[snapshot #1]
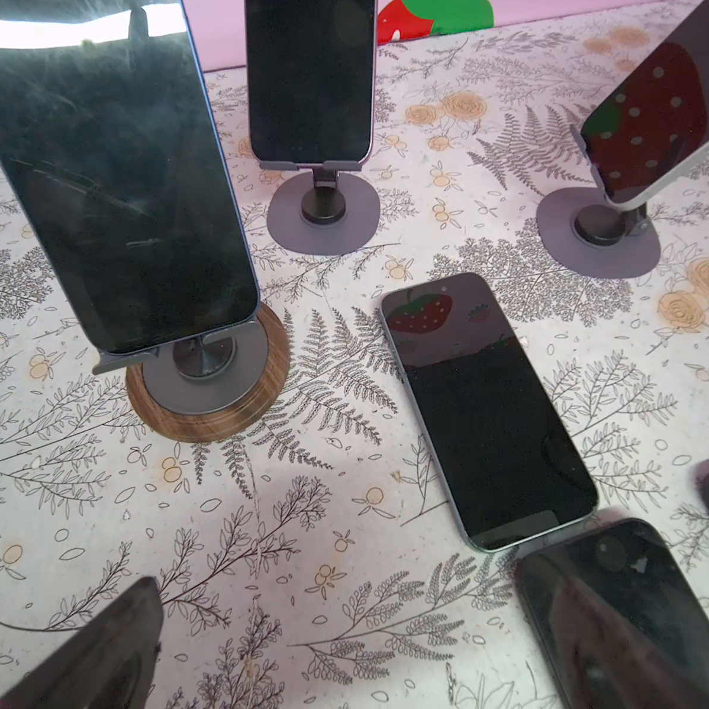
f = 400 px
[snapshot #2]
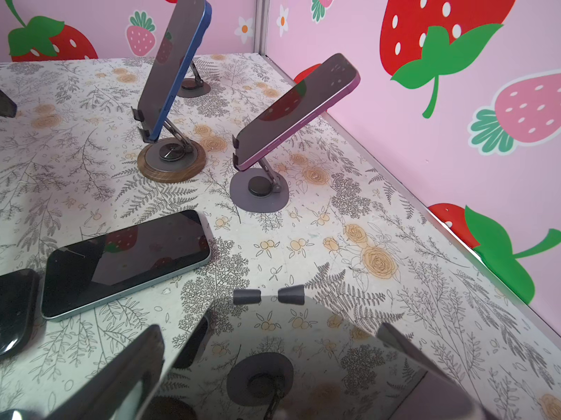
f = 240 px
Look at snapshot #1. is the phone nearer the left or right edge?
Right

